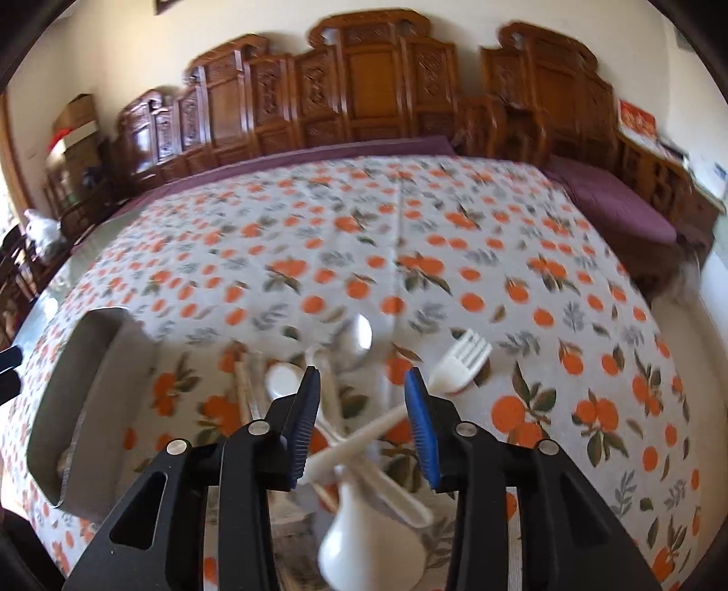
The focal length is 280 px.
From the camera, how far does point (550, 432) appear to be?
0.142m

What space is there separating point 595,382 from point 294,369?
23.4cm

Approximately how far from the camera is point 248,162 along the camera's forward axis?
104.9 cm

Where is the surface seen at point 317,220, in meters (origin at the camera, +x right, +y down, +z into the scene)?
(-0.058, -0.113, 0.351)

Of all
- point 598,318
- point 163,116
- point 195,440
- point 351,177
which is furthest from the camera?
point 163,116

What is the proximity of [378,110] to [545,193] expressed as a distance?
2.835 ft

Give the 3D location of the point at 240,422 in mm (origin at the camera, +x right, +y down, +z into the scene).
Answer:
(-87, 82, 174)

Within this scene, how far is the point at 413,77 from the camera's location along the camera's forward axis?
0.829 metres

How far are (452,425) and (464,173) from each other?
46.5cm

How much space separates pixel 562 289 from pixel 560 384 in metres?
0.109

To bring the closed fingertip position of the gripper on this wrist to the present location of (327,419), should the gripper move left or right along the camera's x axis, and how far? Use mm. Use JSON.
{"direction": "left", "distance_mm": 23}

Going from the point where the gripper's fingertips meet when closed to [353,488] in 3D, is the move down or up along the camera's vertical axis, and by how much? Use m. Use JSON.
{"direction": "down", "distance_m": 0.063}

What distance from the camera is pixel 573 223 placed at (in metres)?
0.306

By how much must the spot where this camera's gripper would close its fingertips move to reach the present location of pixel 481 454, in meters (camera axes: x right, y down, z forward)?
(0.031, 0.003, -0.066)

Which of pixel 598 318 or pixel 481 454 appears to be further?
pixel 598 318

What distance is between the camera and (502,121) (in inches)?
18.16

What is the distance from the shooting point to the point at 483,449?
0.212ft

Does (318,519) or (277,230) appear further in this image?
(277,230)

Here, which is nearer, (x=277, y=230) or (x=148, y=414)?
(x=148, y=414)

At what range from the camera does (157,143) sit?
1.089m

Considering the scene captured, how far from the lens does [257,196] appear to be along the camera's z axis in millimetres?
448

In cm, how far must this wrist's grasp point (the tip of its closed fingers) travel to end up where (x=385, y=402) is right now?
5.6

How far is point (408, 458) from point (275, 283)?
0.668 ft

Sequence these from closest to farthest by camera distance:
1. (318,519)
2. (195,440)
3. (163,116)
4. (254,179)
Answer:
(318,519), (195,440), (254,179), (163,116)

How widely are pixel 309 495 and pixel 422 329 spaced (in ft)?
0.475

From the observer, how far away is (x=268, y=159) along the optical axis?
40.27 inches

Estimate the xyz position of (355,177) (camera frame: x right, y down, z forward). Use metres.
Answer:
(-0.013, -0.220, 0.444)
